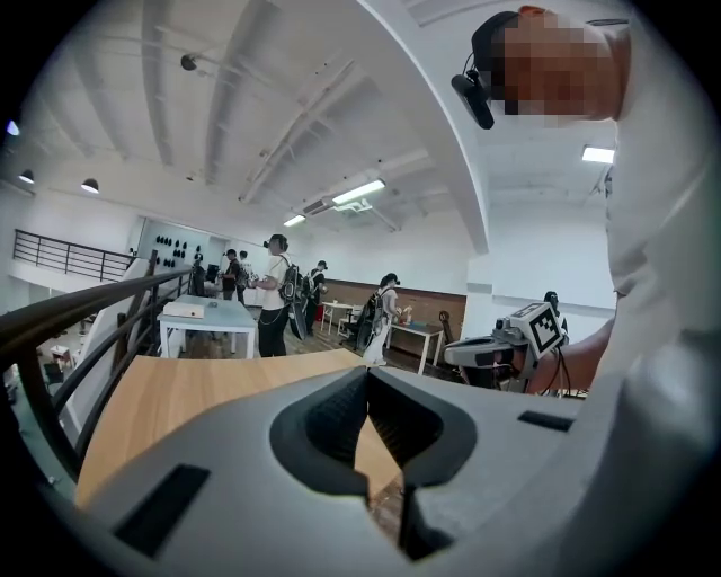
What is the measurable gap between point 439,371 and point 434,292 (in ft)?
4.932

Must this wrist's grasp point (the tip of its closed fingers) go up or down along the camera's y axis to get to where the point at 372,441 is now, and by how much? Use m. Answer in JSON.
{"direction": "down", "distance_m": 0.453}

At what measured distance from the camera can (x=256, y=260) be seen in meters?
5.104

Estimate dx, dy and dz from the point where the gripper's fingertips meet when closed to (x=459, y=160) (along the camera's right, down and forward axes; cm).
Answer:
(63.7, -89.6, 79.0)

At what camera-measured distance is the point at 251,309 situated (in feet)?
15.639

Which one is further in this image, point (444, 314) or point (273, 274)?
point (444, 314)

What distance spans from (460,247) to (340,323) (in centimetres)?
312.0

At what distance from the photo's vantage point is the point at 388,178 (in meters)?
2.658

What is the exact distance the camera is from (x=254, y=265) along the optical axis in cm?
506.3

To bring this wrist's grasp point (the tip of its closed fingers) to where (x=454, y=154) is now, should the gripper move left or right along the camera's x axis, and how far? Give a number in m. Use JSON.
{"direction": "right", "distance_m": 0.586}

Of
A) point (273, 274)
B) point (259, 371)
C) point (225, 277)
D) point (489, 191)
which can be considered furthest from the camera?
point (225, 277)

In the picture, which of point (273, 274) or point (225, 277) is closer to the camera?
point (273, 274)

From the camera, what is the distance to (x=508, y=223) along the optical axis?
2276 mm

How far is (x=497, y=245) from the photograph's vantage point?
2.392 metres

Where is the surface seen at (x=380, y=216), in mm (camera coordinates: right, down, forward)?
(354, -1414, 3338)

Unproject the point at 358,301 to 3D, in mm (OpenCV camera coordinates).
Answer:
(-107, 408, 4355)

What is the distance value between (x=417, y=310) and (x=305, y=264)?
431.8 cm

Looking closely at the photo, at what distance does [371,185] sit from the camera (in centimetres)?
244.2

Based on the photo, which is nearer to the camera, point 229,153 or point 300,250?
point 229,153

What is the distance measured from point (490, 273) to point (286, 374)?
2.964m

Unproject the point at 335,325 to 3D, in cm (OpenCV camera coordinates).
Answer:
(-76.3, 108.5, 455.8)

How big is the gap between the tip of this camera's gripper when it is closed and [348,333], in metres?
4.161

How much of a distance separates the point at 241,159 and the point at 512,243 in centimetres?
554.4

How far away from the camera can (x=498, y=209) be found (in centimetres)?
238.4

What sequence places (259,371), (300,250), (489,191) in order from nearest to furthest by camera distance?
(259,371) → (489,191) → (300,250)

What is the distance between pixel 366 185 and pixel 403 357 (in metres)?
3.266

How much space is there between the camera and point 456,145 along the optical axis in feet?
2.592
